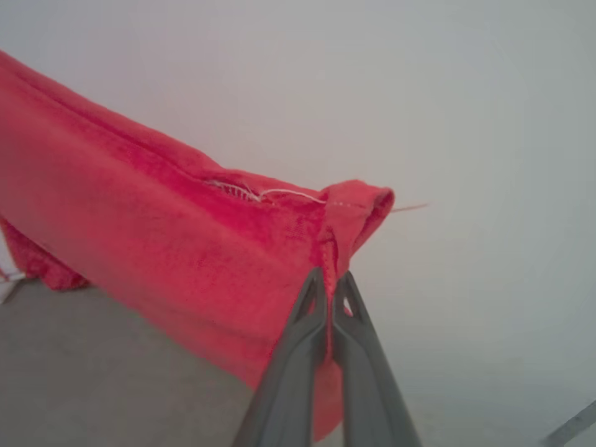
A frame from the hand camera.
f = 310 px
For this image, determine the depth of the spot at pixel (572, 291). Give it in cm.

Maybe 25.9 centimeters.

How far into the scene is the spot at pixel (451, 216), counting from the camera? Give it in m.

0.262 meters, roughly.

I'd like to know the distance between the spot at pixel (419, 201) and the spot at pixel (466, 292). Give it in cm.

The distance is about 11.1 centimeters.

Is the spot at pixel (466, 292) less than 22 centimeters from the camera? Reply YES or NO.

NO

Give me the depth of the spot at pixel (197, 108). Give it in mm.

293 millimeters from the camera.

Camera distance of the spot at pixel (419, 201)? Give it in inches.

The camera is 10.4 inches from the spot at pixel (419, 201).

